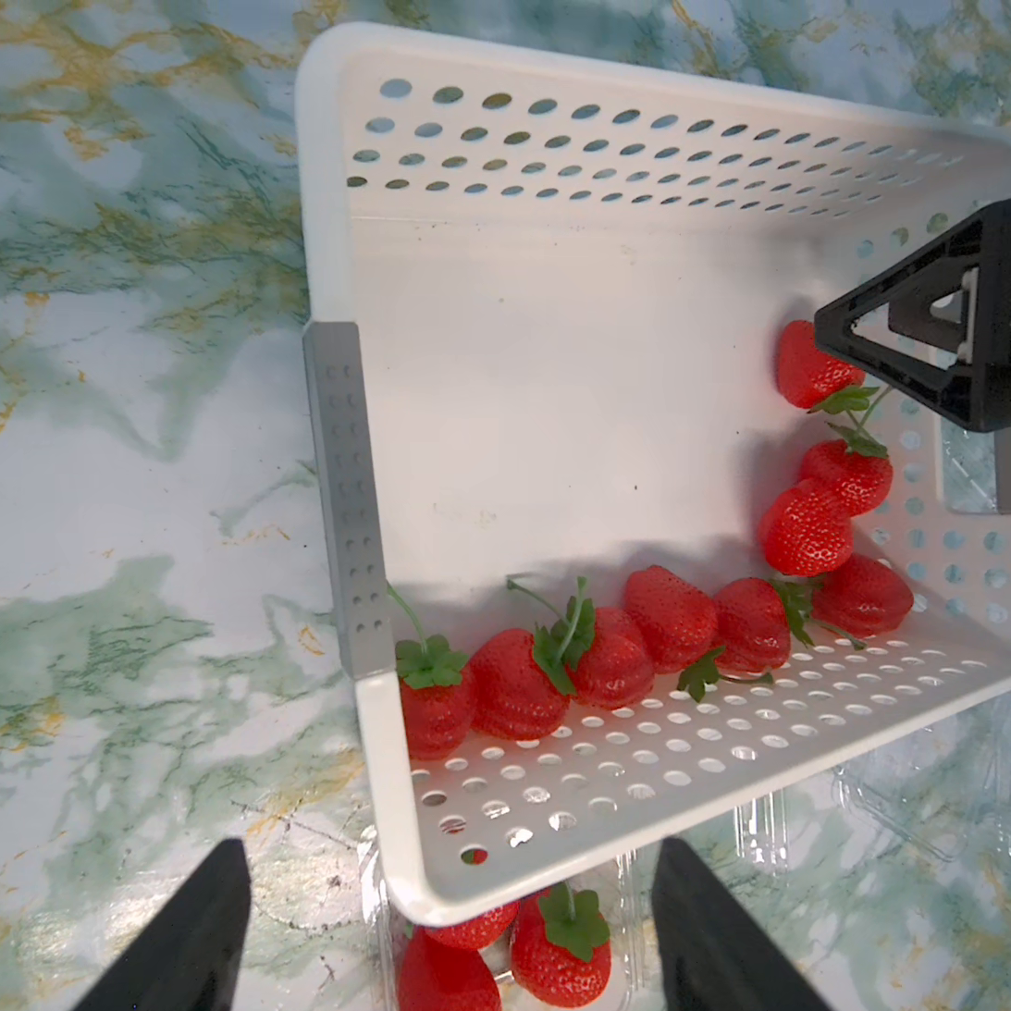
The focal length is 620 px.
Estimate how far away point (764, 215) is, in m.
0.280
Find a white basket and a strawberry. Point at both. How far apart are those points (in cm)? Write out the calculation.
White basket: pixel (560, 429), depth: about 26.5 cm
Strawberry: pixel (560, 954), depth: about 23.9 cm
Difference in the image plane: about 19.3 cm
Depth difference = 26.5 - 23.9 = 2.6 cm
Total distance = sqrt(difference in the image plane^2 + depth difference^2) = sqrt(19.3^2 + 2.6^2) = 19.5 cm
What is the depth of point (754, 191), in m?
0.256
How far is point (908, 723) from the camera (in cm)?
23.4
